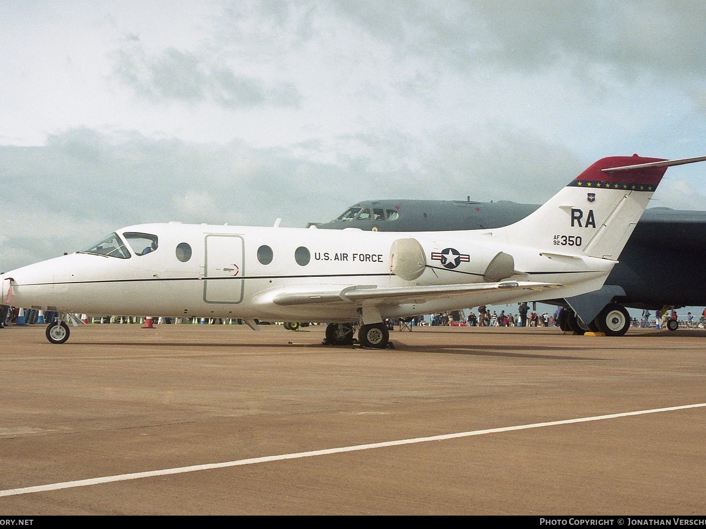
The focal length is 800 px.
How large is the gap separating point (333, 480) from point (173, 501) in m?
0.94

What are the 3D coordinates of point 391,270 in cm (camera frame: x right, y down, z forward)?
(92, 14, 1916)

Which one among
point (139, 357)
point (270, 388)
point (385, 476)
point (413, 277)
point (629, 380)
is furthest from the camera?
point (413, 277)

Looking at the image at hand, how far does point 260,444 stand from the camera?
5646mm

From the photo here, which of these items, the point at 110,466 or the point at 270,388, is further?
the point at 270,388

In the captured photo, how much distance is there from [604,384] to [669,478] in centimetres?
603

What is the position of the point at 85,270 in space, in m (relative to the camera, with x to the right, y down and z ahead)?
(-5.72, 0.13, 17.18)

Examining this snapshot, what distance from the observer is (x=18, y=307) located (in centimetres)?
1691

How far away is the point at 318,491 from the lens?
4.25m

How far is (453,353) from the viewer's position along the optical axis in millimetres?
16916

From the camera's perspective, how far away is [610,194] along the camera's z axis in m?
21.3

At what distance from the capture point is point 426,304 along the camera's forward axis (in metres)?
19.1

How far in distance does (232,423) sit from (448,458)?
6.94ft

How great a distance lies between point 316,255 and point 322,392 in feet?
32.2

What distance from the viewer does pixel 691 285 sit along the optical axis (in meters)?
30.5

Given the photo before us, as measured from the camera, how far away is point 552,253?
20.4m

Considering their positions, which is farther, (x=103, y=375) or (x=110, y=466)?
(x=103, y=375)

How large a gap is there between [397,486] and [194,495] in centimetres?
109

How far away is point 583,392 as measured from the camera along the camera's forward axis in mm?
9591

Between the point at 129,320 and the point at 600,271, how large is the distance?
1523 inches

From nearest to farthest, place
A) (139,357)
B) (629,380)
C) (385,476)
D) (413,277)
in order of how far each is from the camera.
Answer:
(385,476) < (629,380) < (139,357) < (413,277)

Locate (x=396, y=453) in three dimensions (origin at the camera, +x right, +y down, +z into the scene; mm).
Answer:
(286, 1258, 5337)

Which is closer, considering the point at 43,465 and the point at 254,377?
the point at 43,465
